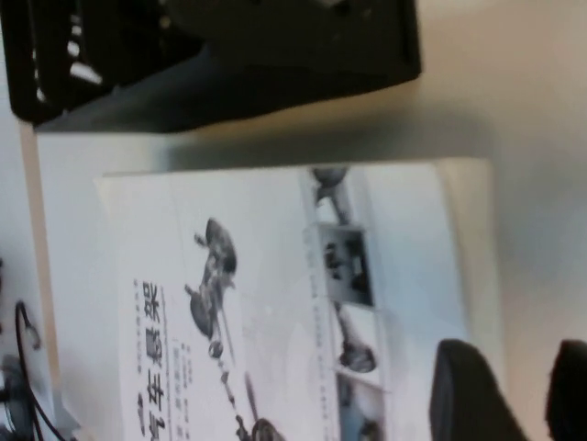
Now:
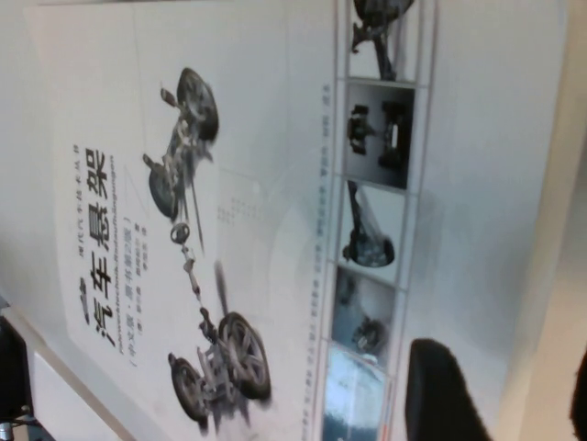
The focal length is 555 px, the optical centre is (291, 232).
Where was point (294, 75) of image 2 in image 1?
[293, 222]
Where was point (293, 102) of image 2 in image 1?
[294, 243]
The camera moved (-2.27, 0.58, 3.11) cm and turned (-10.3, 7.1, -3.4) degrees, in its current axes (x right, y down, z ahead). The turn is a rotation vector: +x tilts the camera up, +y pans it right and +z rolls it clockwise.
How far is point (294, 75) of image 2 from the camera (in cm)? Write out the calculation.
Match in image 1: (293, 222)
Lens distortion: small
Without the rotation = (293, 222) rotated by (10.3, -7.1, 3.4) degrees = (227, 118)
Disparity in x = 227 - 294 = -67 px
Pixels from centre = 227 - 291 = -64 px
Depth = (focal length × move right - pixels from centre × move ahead) / disparity = (555 × (-2.27) - (-64) × 3.11) / (-67) = (-1259.85 - (-199.04)) / (-67) = -1060.81 / (-67) = 15.8 cm
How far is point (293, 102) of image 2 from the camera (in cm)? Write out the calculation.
Match in image 1: (294, 243)
Lens distortion: small
Without the rotation = (294, 243) rotated by (10.3, -7.1, 3.4) degrees = (227, 140)
Disparity in x = 227 - 293 = -66 px
Pixels from centre = 227 - 291 = -64 px
Depth = (focal length × move right - pixels from centre × move ahead) / disparity = (555 × (-2.27) - (-64) × 3.11) / (-66) = (-1259.85 - (-199.04)) / (-66) = -1060.81 / (-66) = 16.1 cm
